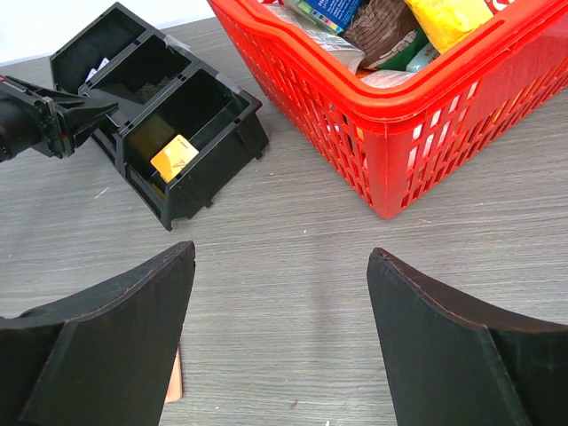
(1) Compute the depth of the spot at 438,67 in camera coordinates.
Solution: ~5.9 in
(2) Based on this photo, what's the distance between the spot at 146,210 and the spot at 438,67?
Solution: ~15.9 in
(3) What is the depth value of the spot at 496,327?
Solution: ~2.5 in
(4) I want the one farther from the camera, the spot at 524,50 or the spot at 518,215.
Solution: The spot at 518,215
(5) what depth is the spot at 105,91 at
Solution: ~19.2 in
